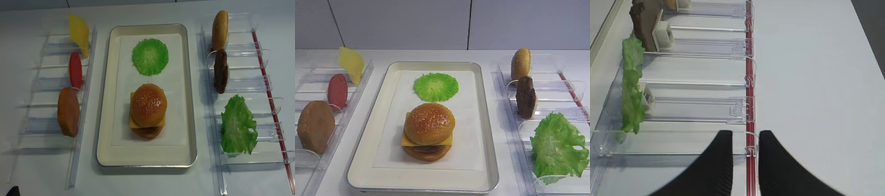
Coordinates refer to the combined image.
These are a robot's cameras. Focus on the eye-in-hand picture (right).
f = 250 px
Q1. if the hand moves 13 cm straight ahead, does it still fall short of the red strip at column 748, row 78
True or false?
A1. true

